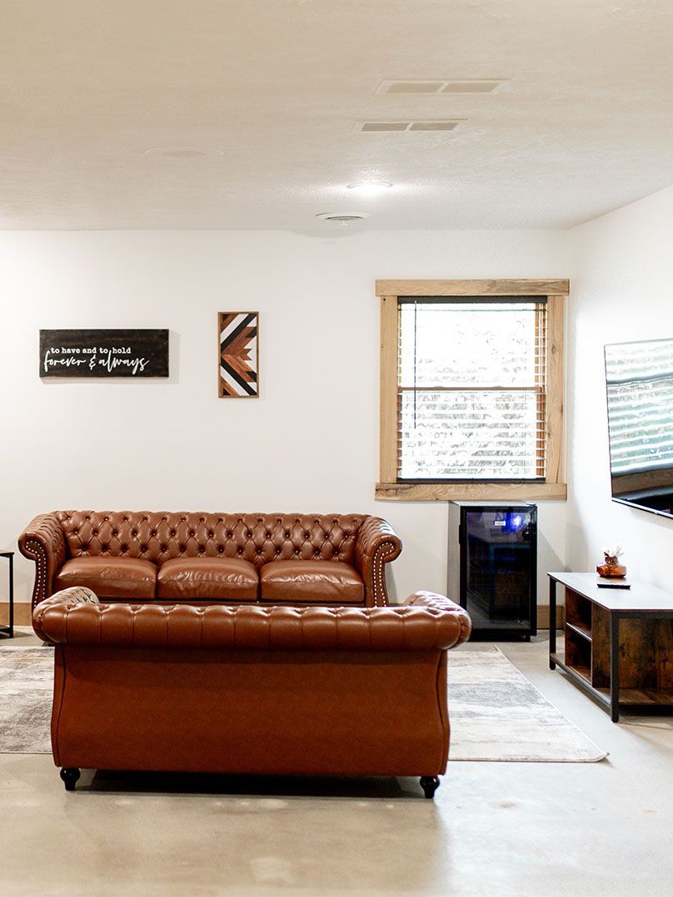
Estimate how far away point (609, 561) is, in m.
6.484
